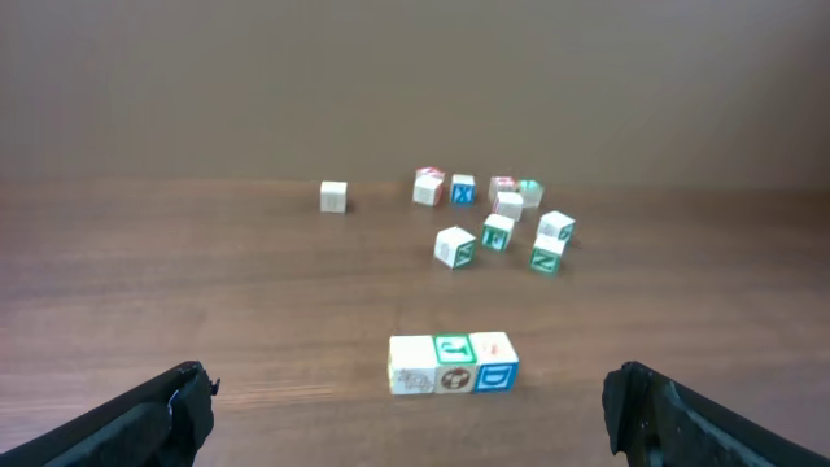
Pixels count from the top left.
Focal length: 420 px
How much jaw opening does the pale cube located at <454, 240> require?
1.7 inches
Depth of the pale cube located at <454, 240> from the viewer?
17.7 inches
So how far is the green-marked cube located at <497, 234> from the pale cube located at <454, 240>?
2.6 inches
